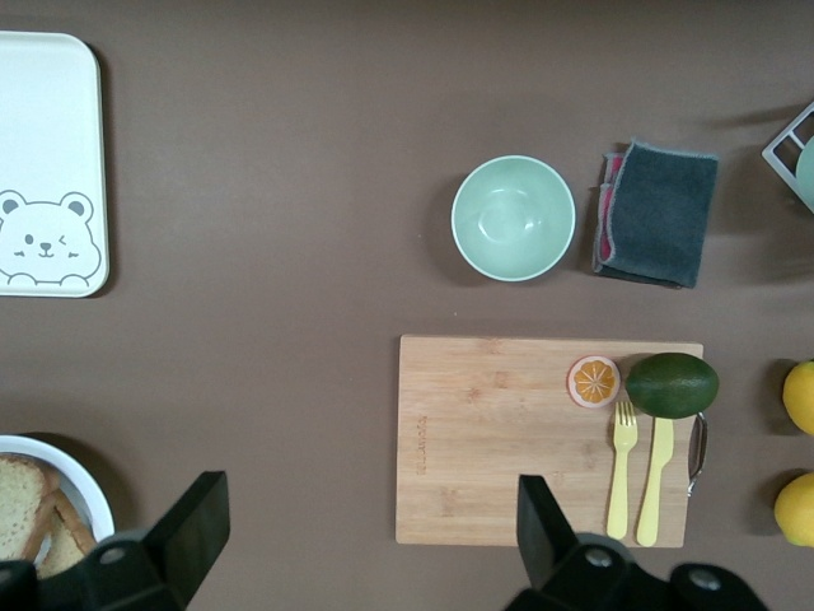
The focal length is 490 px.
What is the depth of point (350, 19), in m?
0.506
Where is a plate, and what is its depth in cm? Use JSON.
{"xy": [52, 168], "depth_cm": 51.8}
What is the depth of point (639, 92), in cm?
51.5
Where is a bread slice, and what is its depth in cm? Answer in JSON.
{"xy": [29, 483], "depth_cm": 51.9}
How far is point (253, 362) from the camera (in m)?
0.546
